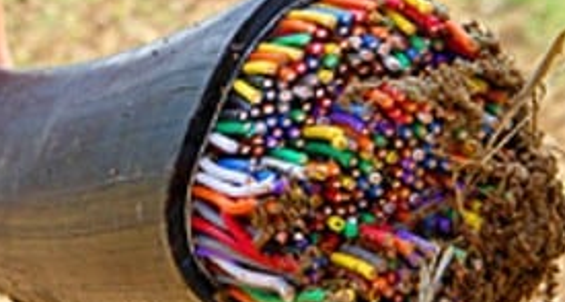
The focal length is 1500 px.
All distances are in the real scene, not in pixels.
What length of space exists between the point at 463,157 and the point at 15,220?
28 centimetres

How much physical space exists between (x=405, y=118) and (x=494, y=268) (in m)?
0.10

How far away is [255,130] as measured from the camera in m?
0.77

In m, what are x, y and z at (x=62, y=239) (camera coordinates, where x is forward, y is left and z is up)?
(0.86, 0.13, -0.05)

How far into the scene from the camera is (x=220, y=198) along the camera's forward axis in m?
0.76

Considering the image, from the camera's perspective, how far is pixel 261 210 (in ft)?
2.47

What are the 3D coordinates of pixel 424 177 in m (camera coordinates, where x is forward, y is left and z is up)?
(0.81, -0.08, -0.01)

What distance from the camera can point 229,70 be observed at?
0.78 metres

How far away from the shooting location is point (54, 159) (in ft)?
2.84

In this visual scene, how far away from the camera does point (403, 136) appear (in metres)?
0.80

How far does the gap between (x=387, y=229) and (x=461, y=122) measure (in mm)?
75

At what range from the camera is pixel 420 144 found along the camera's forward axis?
0.81 metres

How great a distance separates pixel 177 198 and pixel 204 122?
42 millimetres

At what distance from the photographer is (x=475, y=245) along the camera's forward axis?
0.82 metres

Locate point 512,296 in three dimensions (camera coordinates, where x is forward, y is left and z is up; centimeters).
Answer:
(86, -13, -8)

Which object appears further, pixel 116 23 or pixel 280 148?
pixel 116 23

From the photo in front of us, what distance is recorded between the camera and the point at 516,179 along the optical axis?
830 mm

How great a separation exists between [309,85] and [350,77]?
0.10 ft

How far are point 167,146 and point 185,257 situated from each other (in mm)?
58
